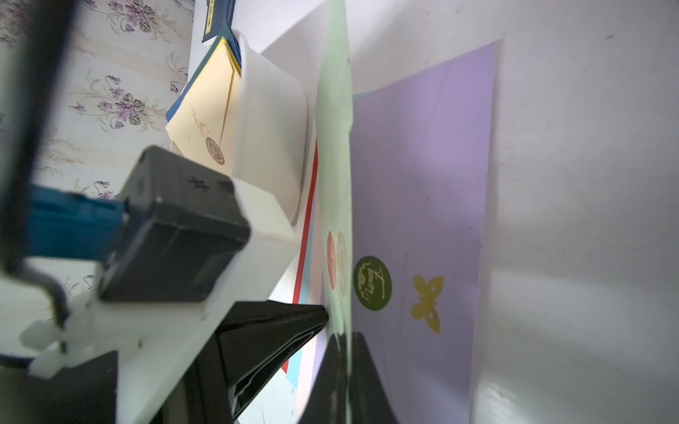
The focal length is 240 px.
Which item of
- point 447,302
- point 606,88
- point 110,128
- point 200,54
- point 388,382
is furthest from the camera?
point 110,128

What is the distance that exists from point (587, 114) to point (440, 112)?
0.057m

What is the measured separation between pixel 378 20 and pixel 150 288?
0.190 m

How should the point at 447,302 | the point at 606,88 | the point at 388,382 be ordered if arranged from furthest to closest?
the point at 388,382 → the point at 447,302 → the point at 606,88

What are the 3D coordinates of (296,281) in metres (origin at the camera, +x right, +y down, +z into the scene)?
(-0.040, 0.059, 0.211)

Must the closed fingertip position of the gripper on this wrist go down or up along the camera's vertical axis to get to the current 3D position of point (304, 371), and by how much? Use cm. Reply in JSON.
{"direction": "down", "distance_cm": 7.3}

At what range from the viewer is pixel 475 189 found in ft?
0.373

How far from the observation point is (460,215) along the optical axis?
118mm

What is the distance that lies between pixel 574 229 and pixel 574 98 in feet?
0.154

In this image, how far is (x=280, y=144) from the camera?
186 mm

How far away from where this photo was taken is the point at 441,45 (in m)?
0.130

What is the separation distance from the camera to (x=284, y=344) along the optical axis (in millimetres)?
135

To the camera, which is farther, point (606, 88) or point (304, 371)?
point (304, 371)

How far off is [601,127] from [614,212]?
2.9cm

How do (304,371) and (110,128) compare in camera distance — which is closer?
(304,371)

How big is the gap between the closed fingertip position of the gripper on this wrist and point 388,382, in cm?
6.9

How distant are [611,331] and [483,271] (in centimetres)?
4.1

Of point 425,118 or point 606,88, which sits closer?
point 606,88

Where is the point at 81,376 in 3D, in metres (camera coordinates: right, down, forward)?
(-0.091, 0.054, 0.083)

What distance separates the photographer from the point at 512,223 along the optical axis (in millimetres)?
103

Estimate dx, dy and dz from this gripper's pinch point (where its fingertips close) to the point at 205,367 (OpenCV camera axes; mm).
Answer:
(-54, 7, -1)

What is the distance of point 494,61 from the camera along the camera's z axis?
0.111 meters

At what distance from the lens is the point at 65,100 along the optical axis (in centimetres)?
52.2

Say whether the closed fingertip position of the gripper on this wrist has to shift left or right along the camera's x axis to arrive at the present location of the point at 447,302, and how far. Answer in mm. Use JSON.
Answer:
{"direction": "right", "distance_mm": 53}

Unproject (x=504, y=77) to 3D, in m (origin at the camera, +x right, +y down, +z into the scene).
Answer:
(0.074, -0.057, 0.108)

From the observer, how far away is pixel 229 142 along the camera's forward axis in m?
0.230
